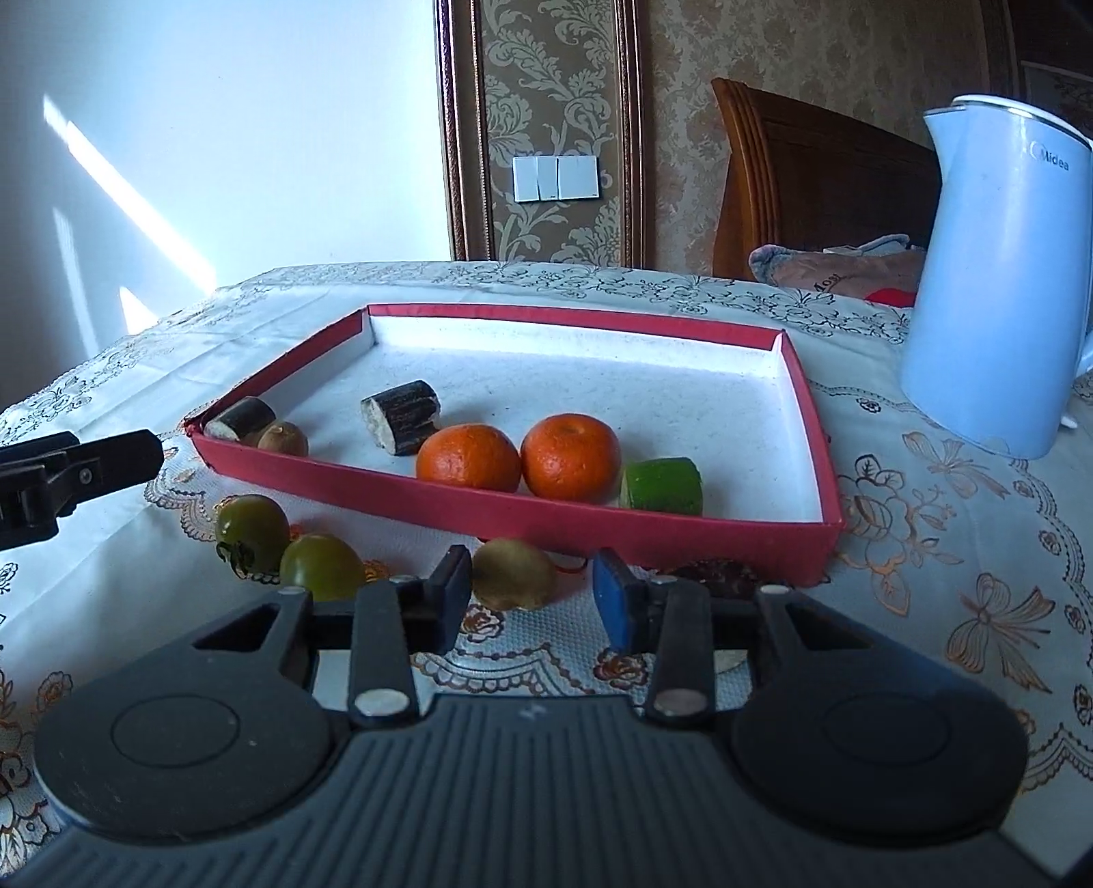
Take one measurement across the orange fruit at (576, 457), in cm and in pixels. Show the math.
Physical size ≈ 4.1 cm
Opposite edges: (520, 452), (620, 461)
Apparent size = sqrt((620 - 520)^2 + (461 - 452)^2) = 100 px
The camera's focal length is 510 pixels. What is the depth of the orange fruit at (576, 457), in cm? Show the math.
Distance from the camera = focal length * physical size / apparent size = 510 * 4.1 / 100 = 20.9 cm
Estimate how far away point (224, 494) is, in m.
0.24
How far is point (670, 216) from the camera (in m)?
1.06
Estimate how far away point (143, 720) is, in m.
0.04
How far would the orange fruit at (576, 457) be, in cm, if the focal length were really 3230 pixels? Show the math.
Distance from the camera = focal length * physical size / apparent size = 3230 * 4.1 / 100 = 132.4 cm
